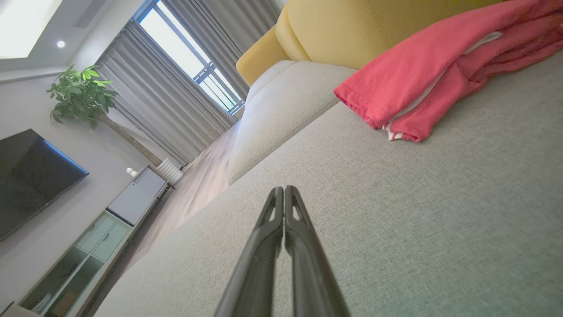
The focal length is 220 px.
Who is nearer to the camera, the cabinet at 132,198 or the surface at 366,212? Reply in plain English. Looking at the cabinet at 132,198 and the surface at 366,212, what sits nearer the lens is the surface at 366,212.
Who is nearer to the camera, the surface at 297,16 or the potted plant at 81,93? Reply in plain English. Looking at the surface at 297,16 and the potted plant at 81,93, what sits nearer the lens is the surface at 297,16.
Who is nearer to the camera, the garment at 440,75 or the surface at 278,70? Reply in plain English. Looking at the garment at 440,75 and the surface at 278,70, what sits nearer the lens is the garment at 440,75.
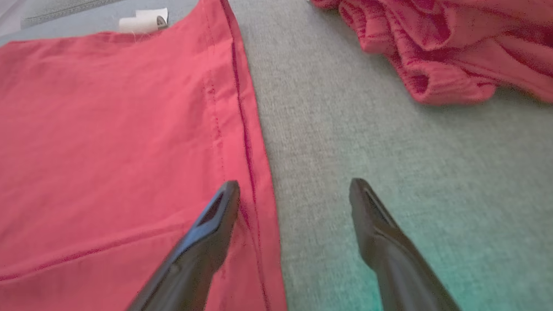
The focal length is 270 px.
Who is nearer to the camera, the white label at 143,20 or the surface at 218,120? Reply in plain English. Looking at the white label at 143,20 and the surface at 218,120, what sits nearer the lens is the surface at 218,120.
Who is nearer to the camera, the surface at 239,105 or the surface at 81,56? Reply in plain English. Looking at the surface at 239,105 and the surface at 81,56, what sits nearer the lens is the surface at 239,105.
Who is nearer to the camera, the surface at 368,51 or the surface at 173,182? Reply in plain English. Looking at the surface at 368,51 and the surface at 173,182, what sits nearer the lens is the surface at 173,182.
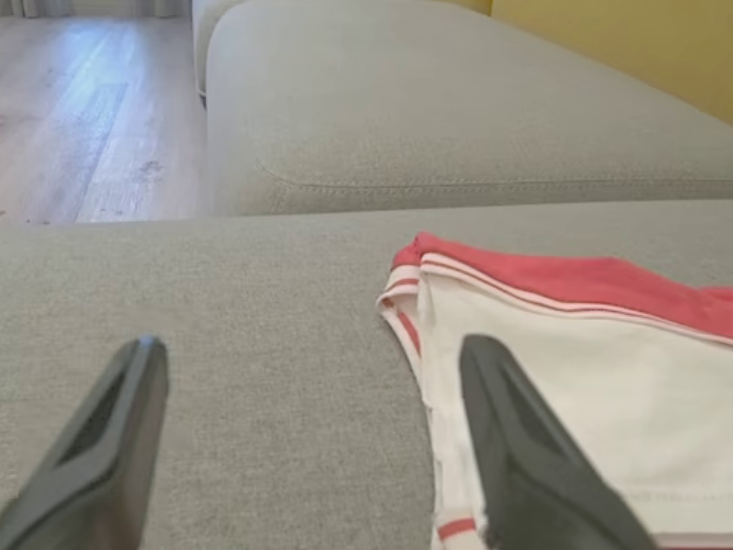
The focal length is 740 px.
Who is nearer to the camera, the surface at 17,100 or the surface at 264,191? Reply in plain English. Looking at the surface at 17,100 and the surface at 264,191, what sits nearer the lens is the surface at 264,191.
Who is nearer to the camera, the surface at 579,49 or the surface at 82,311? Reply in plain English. Looking at the surface at 579,49 and the surface at 82,311, what sits nearer the lens is the surface at 82,311.
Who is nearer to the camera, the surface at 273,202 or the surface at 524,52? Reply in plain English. Looking at the surface at 273,202 and the surface at 524,52, what sits nearer the lens is the surface at 273,202.
